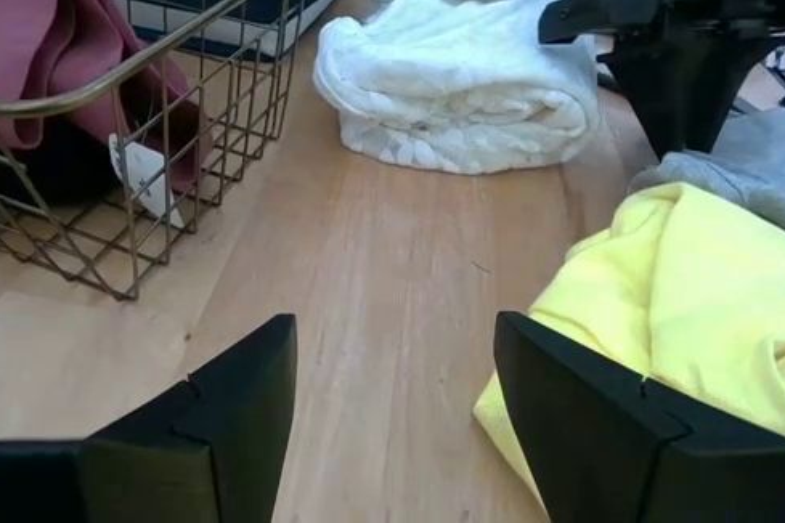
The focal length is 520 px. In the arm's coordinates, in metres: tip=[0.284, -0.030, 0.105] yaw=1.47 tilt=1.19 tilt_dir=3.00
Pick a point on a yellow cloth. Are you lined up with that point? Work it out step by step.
Yellow cloth: at (702, 297)
Where the gripper would land, going straight down: below the picture
Error right in the picture ≈ 0.138 m
Error up in the picture ≈ 0.068 m
Picture right, in the arm's axes = (cos(yaw), sin(yaw)) = (cos(1.47), sin(1.47)) = (0.101, 0.995)
Picture up, in the arm's axes = (-sin(yaw), cos(yaw)) = (-0.995, 0.101)
Move = error right × picture right + error up × picture up = 0.138 × (0.101, 0.995) + 0.068 × (-0.995, 0.101) = (-0.054, 0.144) m
Goal = tip + move = (0.284, -0.030) + (-0.054, 0.144) = (0.230, 0.114) m
Length of the move = √((-0.054)² + 0.144²) = 0.154 m
Lined up (within 0.02 m)? 0.154 ≥ 0.02, so no
